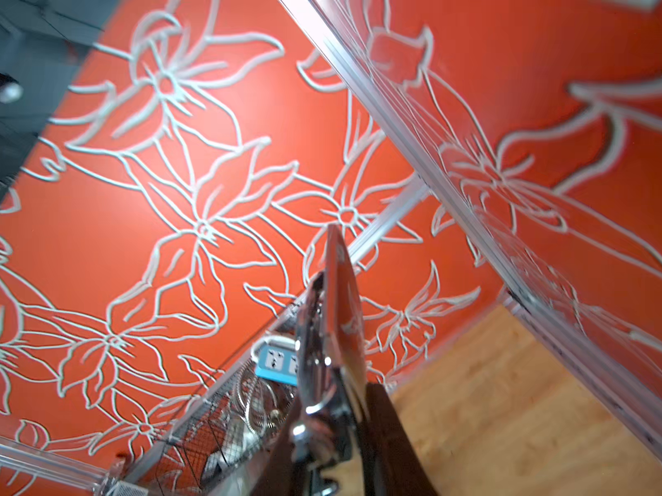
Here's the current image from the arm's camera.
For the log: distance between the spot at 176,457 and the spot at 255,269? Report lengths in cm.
62.1 cm
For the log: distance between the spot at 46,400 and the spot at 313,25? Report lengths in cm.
100.1 cm
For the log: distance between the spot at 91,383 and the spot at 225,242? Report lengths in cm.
49.9 cm
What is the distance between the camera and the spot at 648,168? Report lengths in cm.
13.9 cm
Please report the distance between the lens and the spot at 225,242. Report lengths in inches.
24.2 in
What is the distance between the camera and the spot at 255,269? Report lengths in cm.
64.9 cm
